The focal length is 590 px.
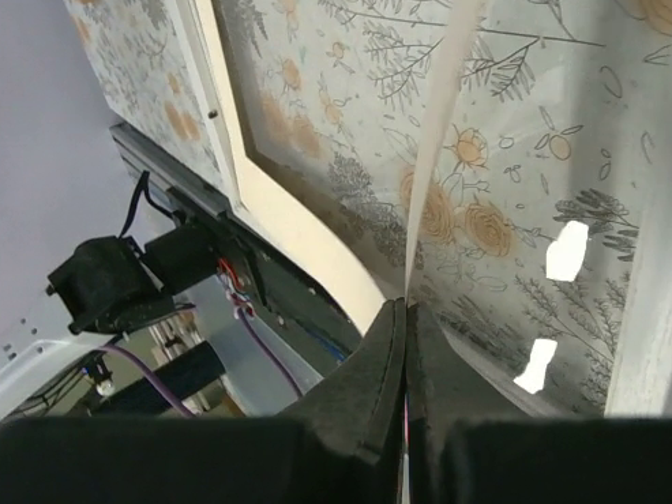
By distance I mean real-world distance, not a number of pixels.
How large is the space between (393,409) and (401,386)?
0.010m

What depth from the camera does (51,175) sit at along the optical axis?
83.1 centimetres

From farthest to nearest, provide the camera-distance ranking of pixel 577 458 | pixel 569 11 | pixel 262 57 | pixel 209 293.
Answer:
pixel 209 293 → pixel 262 57 → pixel 569 11 → pixel 577 458

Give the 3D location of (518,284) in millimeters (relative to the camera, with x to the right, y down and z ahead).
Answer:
(82, 14, 256)

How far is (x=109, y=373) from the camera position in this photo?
763mm

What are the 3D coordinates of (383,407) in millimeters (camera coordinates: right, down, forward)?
(7, 21, 81)

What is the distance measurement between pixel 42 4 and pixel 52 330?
413 mm

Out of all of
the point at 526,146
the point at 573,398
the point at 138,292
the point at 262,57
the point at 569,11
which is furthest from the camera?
the point at 138,292

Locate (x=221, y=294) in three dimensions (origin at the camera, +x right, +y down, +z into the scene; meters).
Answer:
(-0.132, 0.050, 0.718)

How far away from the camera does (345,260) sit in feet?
1.180

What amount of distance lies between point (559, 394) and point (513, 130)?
0.436ft

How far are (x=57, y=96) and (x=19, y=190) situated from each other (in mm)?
133

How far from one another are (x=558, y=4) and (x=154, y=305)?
1.653 ft

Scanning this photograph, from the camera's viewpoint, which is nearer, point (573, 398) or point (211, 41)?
point (573, 398)

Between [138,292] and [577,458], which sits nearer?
[577,458]

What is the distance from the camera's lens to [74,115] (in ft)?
2.670

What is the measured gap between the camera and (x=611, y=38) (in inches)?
6.42

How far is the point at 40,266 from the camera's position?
87.4 cm

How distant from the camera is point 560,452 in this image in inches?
1.23

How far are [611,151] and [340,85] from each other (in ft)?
0.516

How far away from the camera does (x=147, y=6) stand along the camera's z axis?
18.93 inches

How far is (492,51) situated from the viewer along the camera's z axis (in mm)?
204

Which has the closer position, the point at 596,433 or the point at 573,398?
the point at 596,433
